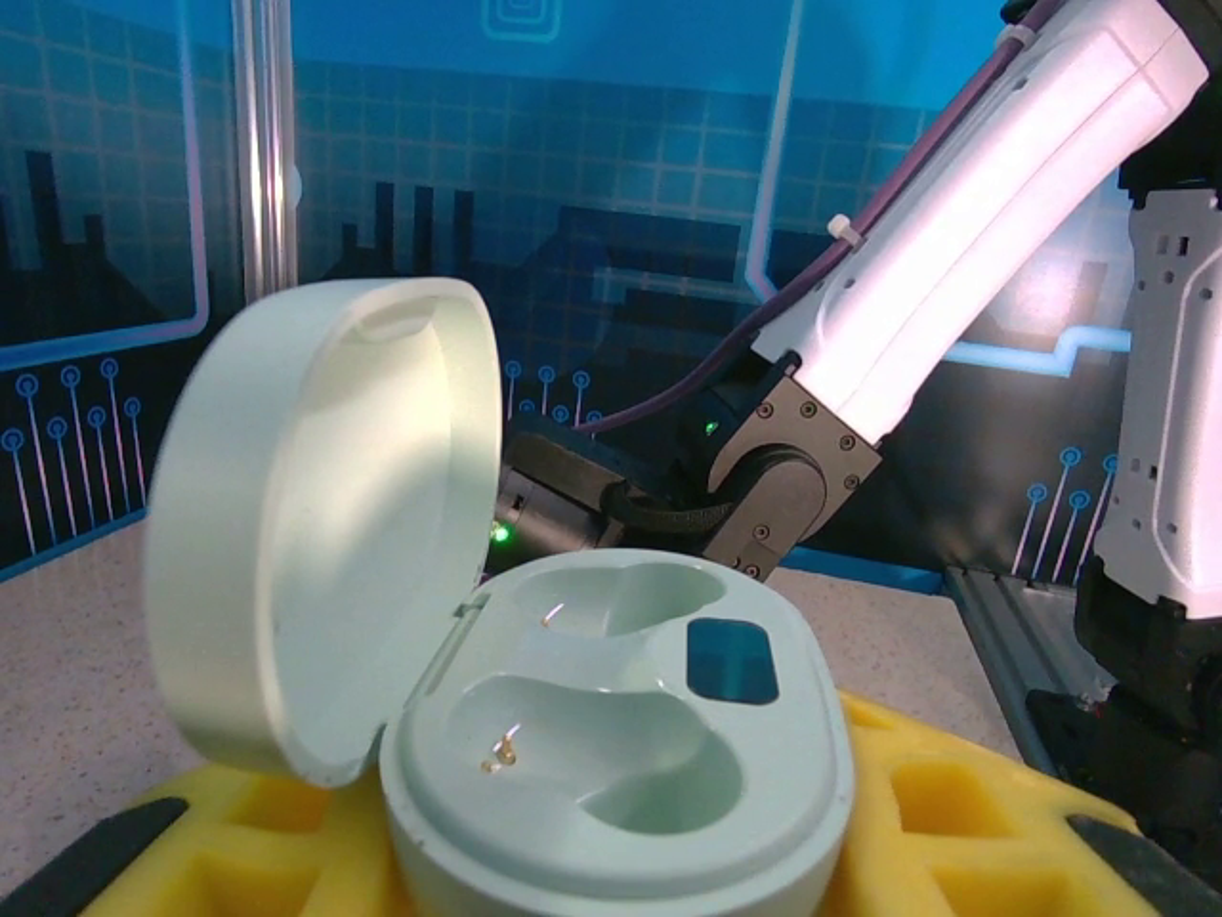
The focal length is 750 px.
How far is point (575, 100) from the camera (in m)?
0.68
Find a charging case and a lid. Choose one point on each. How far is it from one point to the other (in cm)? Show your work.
Charging case: pixel (596, 730), depth: about 6.4 cm
Lid: pixel (319, 507), depth: about 6.6 cm
Difference in the image plane: about 3.1 cm
Depth difference = 6.6 - 6.4 = 0.2 cm
Straight-line distance = sqrt(difference in the image plane^2 + depth difference^2) = sqrt(3.1^2 + 0.2^2) = 3.1 cm
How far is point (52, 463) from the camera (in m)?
0.60
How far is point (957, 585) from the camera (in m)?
0.68
